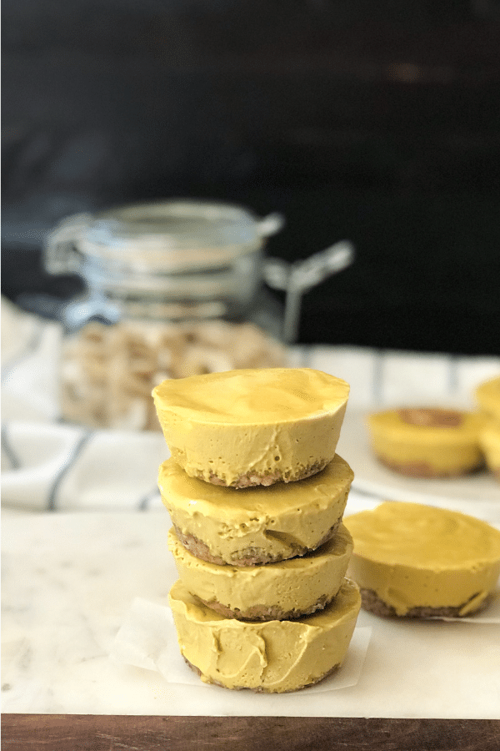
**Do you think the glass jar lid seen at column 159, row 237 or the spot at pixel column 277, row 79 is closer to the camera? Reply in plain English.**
The glass jar lid seen at column 159, row 237 is closest.

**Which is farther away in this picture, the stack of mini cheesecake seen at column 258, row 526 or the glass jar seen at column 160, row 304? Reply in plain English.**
It's the glass jar.

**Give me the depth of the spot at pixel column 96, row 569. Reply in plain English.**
That's 518 millimeters.

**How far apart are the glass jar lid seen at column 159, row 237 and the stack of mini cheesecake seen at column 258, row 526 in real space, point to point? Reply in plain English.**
Around 290 millimeters.

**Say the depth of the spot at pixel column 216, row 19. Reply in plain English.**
It's 897 millimeters away.

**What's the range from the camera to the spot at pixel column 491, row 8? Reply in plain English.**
Roughly 887 millimeters from the viewpoint.

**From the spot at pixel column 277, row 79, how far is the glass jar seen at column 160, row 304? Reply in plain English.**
The distance is about 295 millimeters.

